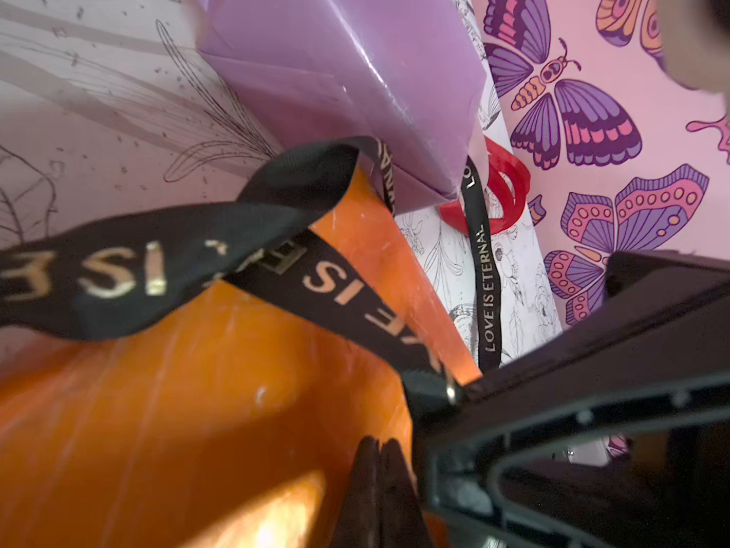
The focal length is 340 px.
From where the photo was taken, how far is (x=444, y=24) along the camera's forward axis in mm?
203

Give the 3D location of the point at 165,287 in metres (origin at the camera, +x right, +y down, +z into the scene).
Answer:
(-0.036, 0.002, 0.065)

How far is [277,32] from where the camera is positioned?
0.15 meters

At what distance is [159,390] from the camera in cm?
7.3

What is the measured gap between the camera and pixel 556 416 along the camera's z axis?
0.06 meters

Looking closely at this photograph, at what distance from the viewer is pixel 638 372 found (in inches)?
2.42

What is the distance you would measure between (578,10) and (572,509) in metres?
0.60

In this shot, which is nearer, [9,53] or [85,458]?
[85,458]

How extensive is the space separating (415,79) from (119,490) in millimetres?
176

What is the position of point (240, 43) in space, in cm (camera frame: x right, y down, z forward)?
(-5.7, -9.9, 15.8)

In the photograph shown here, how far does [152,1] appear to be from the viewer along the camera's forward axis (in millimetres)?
161

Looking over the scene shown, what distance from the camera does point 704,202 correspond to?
0.43 meters

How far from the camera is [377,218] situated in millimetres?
125

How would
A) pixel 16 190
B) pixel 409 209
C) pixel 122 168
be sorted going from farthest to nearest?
pixel 409 209 → pixel 122 168 → pixel 16 190

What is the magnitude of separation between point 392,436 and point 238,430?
0.129ft

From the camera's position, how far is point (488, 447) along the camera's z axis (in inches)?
2.68

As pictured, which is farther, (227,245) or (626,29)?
(626,29)

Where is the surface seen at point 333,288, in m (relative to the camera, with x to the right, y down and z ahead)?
(-0.007, 0.003, 0.079)

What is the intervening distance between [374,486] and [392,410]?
0.094 feet

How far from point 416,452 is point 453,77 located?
0.638ft

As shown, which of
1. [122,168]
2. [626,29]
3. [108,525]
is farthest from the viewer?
[626,29]

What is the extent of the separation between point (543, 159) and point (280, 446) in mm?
585

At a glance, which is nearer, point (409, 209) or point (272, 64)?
point (272, 64)
